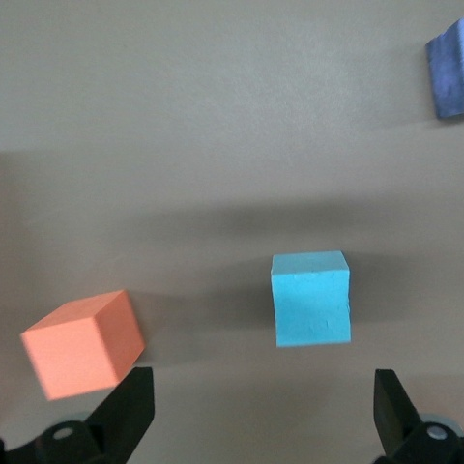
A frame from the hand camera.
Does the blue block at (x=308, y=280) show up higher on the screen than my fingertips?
yes
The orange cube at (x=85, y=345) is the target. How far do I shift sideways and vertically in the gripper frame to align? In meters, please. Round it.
0.15 meters to the left; 0.04 meters down
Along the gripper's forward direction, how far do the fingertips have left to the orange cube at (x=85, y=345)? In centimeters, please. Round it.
13 centimeters
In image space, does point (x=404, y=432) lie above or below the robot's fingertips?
below
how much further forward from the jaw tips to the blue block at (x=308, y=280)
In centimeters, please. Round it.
12 centimeters
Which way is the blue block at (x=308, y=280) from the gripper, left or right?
right
